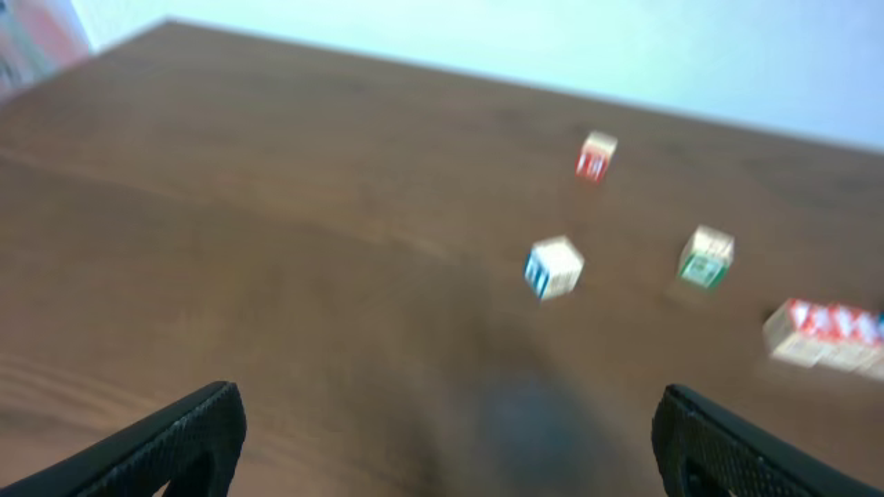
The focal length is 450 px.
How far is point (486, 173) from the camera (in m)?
0.455
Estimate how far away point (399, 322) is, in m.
0.319
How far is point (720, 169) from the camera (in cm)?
50.3
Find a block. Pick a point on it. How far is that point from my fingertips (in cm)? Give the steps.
Where the fingertips would meet: at (441, 407), depth: about 9.5 cm
Block: at (554, 264), depth: about 33.1 cm
Forward = object depth - fingertip depth = 33.1 - 9.5 = 23.6 cm
Right of the fingertips: about 8.1 cm
Down from the fingertips: about -2.2 cm
Total distance = sqrt(forward^2 + right^2 + down^2) = sqrt(23.6^2 + 8.1^2 + (-2.2)^2) = 25.0 cm
